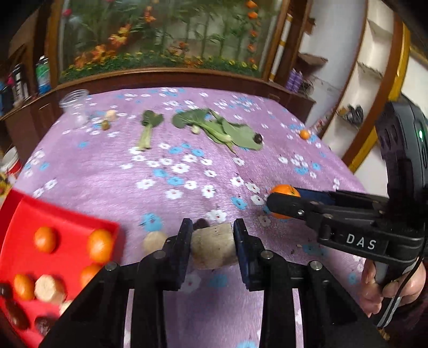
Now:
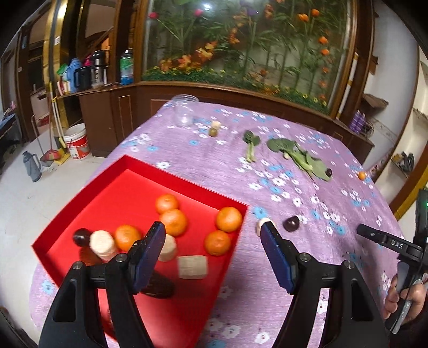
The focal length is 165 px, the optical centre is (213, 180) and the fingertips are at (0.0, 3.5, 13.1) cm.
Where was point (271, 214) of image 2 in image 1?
[166, 220]
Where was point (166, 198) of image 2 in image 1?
[40, 232]
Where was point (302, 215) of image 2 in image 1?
[217, 210]
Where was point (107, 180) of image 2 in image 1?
[5, 223]
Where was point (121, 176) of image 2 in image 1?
[15, 212]
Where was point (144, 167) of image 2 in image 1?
[25, 198]
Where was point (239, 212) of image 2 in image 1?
[109, 235]
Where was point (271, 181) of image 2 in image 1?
[169, 170]
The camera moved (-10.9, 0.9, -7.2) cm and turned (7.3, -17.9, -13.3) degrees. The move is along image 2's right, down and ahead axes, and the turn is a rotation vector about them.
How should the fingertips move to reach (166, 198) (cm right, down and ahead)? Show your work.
In image 1: (40, 232)
Lens distortion: too large to triangulate
Depth ~ 22.4 cm
Right of the camera ~ -6.6 cm
Down from the camera ~ 2.5 cm
Offset = (right, down, depth) - fingertips = (-6.6, 2.5, 22.4) - (0.0, 3.5, 13.1) = (-6.6, -1.0, 9.3) cm
Is that point where the fingertips would close? no
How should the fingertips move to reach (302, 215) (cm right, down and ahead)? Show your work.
In image 1: (217, 210)
Lens distortion: too large to triangulate
Depth ~ 27.2 cm
Right of the camera ~ 16.7 cm
Down from the camera ~ 6.6 cm
Offset = (right, down, depth) - fingertips = (16.7, 6.6, 27.2) - (0.0, 3.5, 13.1) = (16.7, 3.1, 14.1) cm
Is that point where the fingertips would close? no
